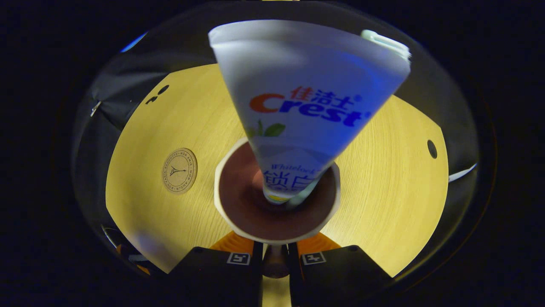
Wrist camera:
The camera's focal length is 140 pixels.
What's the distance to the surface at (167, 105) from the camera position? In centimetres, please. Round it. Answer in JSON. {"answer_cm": 28}
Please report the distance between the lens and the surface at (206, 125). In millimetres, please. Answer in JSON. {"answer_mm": 231}
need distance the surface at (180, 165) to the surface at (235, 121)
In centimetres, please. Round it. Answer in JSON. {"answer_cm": 14}
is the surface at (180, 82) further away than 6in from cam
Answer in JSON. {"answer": true}
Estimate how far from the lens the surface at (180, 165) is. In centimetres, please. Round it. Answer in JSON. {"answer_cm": 21}
